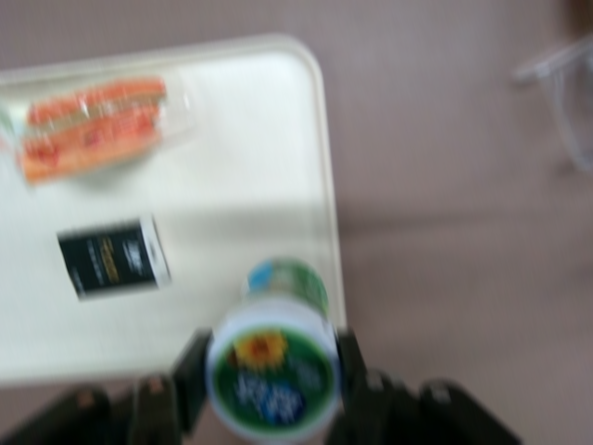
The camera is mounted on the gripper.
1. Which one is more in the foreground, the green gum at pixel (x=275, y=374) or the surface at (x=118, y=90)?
the green gum at pixel (x=275, y=374)
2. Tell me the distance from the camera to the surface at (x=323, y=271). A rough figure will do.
12 inches
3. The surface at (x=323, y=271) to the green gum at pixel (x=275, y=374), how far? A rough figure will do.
7 inches
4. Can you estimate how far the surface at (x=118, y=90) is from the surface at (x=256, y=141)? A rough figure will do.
4 inches
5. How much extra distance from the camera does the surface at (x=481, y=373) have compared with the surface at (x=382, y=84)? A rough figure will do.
2 inches
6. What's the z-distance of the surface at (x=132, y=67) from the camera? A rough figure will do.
11 inches
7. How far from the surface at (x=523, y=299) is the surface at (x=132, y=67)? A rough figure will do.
15 inches
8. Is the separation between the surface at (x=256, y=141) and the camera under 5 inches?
no
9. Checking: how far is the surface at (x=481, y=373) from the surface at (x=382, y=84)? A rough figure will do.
11 inches
